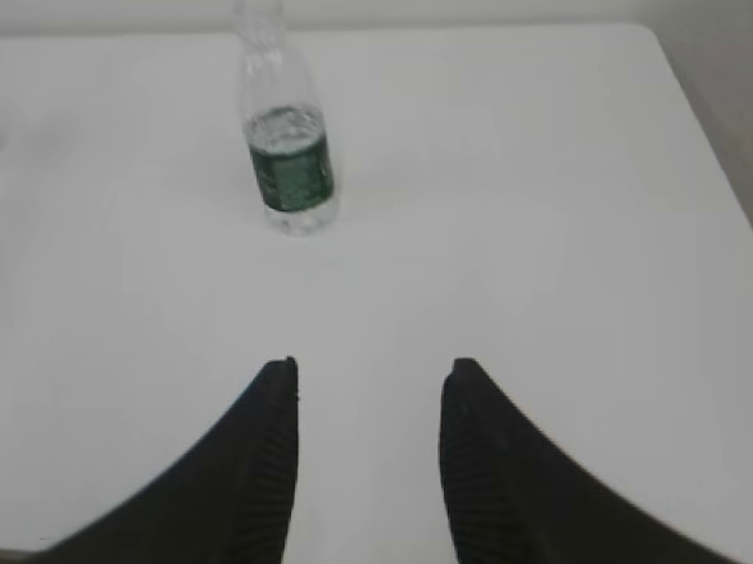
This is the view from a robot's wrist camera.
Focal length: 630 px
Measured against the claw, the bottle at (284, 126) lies left.
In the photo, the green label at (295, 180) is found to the left of the gripper.
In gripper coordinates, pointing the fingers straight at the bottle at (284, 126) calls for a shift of 5.0cm left and 3.0cm down.
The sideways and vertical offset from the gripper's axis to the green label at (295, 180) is 4.4cm left and 7.0cm down.
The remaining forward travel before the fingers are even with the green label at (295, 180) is 34.0cm.
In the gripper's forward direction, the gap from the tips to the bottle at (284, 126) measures 33.7cm.
